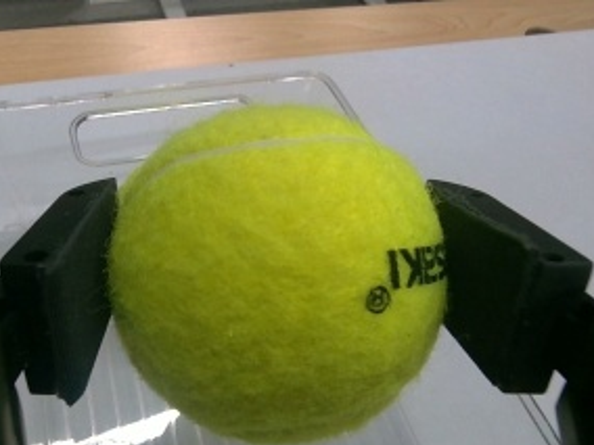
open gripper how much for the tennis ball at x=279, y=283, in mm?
65 millimetres

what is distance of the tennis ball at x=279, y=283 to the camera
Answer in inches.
2.9 inches

